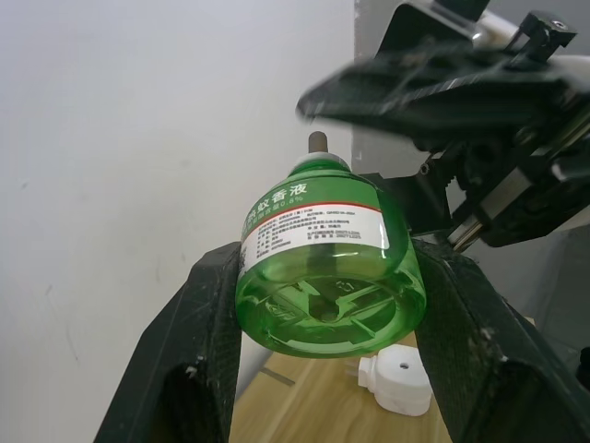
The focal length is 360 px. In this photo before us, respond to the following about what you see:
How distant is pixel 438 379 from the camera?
74mm

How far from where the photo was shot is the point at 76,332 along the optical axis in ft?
0.92

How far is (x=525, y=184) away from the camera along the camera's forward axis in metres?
0.11

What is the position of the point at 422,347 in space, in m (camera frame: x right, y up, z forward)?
(0.030, -0.029, 0.082)

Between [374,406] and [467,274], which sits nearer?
[467,274]

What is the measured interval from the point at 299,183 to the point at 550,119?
72mm

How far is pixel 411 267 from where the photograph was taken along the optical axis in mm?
73

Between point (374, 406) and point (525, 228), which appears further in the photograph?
point (374, 406)

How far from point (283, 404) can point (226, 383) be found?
1.135ft

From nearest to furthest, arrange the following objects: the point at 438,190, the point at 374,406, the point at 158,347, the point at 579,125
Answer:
the point at 158,347 → the point at 579,125 → the point at 438,190 → the point at 374,406

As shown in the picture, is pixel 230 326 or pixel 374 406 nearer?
pixel 230 326

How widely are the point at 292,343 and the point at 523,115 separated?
0.08m

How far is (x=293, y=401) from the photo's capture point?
37.7cm

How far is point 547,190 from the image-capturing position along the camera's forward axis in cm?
10.5

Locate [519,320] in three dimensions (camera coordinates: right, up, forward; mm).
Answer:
(39, -17, 62)

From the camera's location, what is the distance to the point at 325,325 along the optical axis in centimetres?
8.2

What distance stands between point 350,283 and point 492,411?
0.104ft

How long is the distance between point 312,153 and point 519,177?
0.07m

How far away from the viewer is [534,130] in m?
0.10

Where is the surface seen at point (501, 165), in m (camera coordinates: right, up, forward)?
(0.066, 0.017, 0.113)

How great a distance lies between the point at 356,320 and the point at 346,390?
34.4cm

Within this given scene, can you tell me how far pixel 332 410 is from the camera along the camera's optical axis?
36.3cm

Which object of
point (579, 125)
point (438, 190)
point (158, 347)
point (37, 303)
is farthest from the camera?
point (37, 303)
